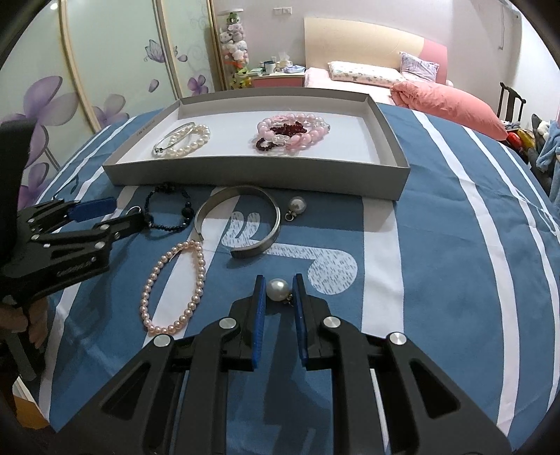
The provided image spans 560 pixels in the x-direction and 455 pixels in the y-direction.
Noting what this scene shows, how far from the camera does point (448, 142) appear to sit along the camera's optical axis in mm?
240

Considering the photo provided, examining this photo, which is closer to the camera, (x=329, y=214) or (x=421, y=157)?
(x=329, y=214)

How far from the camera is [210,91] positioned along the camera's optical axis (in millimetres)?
1701

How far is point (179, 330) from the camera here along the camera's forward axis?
4.50 inches

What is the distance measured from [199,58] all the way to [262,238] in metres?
2.036

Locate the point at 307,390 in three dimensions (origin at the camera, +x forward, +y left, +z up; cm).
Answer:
(9.0, -1.5, -8.7)

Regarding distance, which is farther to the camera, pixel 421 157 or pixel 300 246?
pixel 421 157

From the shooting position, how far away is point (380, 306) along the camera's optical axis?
0.382 ft

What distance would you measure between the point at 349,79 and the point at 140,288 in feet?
6.021

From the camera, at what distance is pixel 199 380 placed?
4.6cm

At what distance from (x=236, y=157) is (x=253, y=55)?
2236 mm

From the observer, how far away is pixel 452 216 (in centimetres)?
15.3

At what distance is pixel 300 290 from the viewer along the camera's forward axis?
3.97 inches

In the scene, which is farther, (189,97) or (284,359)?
(189,97)

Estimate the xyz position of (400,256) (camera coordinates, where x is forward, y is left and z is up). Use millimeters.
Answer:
(136, -86, -21)

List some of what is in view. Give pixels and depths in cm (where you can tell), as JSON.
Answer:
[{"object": "grey cuff", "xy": [242, 221], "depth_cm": 16.6}, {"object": "grey tray", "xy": [245, 180], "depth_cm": 17.9}, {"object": "pearl earring", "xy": [296, 207], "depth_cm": 16.0}, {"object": "pink pearl strand", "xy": [175, 287]}, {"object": "black bead bracelet", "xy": [168, 210]}]

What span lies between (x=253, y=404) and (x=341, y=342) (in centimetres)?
7.0

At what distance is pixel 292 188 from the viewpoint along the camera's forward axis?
17.6cm
